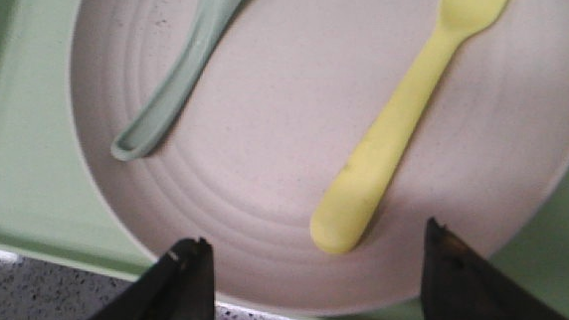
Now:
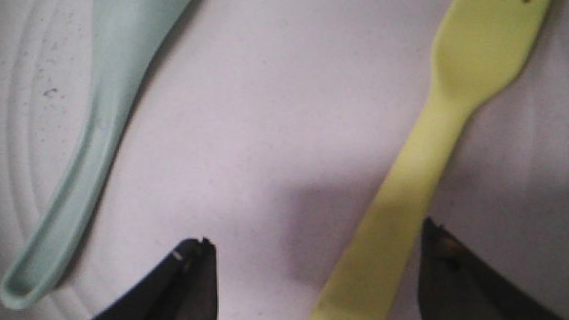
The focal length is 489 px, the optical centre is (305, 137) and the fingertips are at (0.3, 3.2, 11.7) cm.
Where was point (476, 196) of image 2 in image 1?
[461, 101]
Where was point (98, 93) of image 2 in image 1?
[199, 21]
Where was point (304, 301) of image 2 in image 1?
[333, 171]
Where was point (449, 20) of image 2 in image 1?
out of view
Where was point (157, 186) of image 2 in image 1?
[233, 89]
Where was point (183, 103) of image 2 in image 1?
[258, 34]
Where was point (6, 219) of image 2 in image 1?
[118, 103]
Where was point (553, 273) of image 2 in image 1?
[511, 153]
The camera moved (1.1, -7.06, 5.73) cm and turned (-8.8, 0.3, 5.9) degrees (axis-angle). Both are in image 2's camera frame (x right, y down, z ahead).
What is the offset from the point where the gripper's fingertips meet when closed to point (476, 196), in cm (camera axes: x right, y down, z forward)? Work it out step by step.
In image 1: (461, 101)
Lens distortion: small
With the camera's turn undone = (461, 101) rotated by (8.8, -0.3, -5.9) degrees = (454, 8)
Disparity in y = 8 − 196 = -188 px
Pixels from centre = 8 − 137 = -129 px
Depth = (focal length × move down − pixels from centre × move ahead) ÷ disparity = (489 × (-7.06) − (-129) × 5.73) ÷ (-188) = (-3452.34 − (-739.17)) ÷ (-188) = -2713.17 ÷ (-188) = 14.4 cm
Right of the camera = (x − centre x) × depth ÷ focal length = (476 − 305) × 14.4 ÷ 489 = 5.0 cm
Down from the camera = (y − centre y) × depth ÷ focal length = (196 − 137) × 14.4 ÷ 489 = 1.7 cm
Offset = (right, down, depth) − fingertips = (5.0, 1.7, 14.4) − (0.3, 3.2, 11.7) = (4.7, -1.5, 2.7) cm
Between the fingers? no
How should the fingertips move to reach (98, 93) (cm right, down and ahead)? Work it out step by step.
In image 1: (199, 21)
Lens distortion: small
With the camera's turn undone = (199, 21) rotated by (8.8, -0.3, -5.9) degrees = (175, -50)
Disparity in y = -50 − 93 = -143 px
Pixels from centre = -50 − 137 = -187 px
Depth = (focal length × move down − pixels from centre × move ahead) ÷ disparity = (489 × (-7.06) − (-187) × 5.73) ÷ (-143) = (-3452.34 − (-1071.51)) ÷ (-143) = -2380.83 ÷ (-143) = 16.6 cm
Right of the camera = (x − centre x) × depth ÷ focal length = (98 − 305) × 16.6 ÷ 489 = -7.0 cm
Down from the camera = (y − centre y) × depth ÷ focal length = (93 − 137) × 16.6 ÷ 489 = -1.5 cm
Offset = (right, down, depth) − fingertips = (-7.0, -1.5, 16.6) − (0.3, 3.2, 11.7) = (-7.3, -4.7, 4.9) cm
Between the fingers? no
